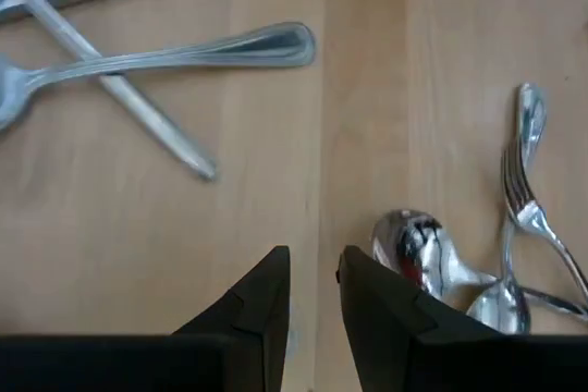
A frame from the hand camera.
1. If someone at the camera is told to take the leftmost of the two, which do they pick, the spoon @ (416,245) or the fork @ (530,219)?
the spoon
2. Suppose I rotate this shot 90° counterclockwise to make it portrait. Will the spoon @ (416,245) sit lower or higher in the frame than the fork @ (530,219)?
lower
